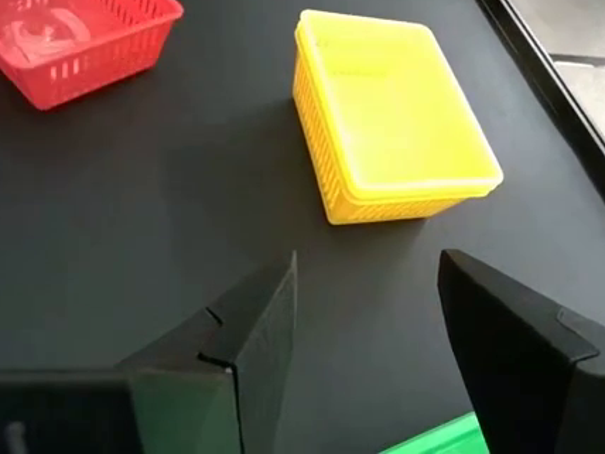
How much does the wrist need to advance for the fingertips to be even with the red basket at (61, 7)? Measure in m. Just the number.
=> 0.267
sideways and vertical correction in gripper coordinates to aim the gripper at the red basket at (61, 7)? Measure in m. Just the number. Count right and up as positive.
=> (-0.212, 0.069)
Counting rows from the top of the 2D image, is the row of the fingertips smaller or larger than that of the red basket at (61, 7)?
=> larger
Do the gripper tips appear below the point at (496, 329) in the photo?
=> no
